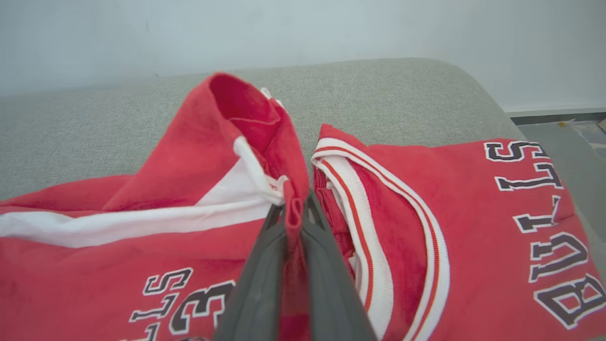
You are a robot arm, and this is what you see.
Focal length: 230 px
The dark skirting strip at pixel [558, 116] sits 649 mm from the camera.
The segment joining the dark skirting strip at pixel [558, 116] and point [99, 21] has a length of 1155 mm.
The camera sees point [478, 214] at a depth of 157 mm.
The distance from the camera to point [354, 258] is 143 mm.
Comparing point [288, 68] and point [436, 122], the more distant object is point [288, 68].
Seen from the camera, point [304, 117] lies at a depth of 251 mm.
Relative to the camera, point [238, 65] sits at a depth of 476 mm.
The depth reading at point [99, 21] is 378 mm.
